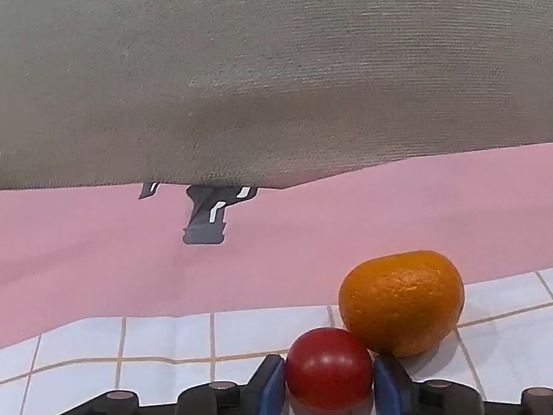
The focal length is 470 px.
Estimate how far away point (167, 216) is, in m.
0.243
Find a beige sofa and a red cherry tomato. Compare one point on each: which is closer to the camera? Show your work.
Beige sofa: at (301, 22), depth ≈ 25.9 cm
Red cherry tomato: at (328, 368), depth ≈ 14.4 cm
Depths: 14.4 < 25.9
Closer: red cherry tomato
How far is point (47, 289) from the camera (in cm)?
21.0
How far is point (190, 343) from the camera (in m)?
0.180
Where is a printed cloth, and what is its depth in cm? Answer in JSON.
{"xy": [45, 287], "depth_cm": 21.2}
